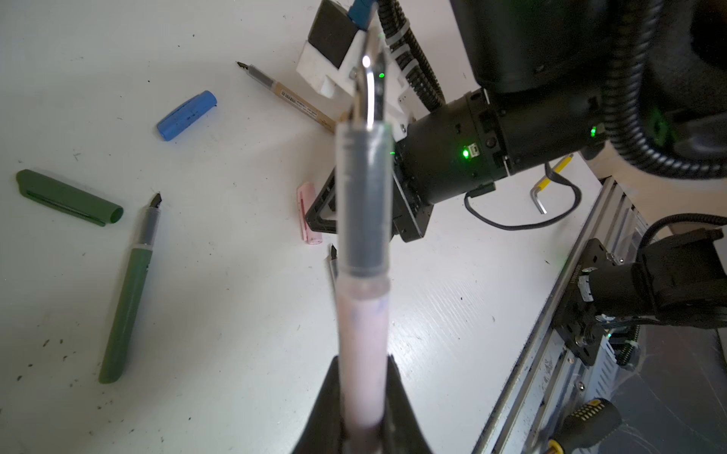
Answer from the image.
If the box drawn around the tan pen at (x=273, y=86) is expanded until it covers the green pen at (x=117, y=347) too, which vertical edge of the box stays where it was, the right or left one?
Right.
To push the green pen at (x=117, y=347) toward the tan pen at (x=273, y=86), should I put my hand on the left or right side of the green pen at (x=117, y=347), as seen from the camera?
Left.
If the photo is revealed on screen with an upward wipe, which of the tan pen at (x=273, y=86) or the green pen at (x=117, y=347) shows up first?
The green pen.
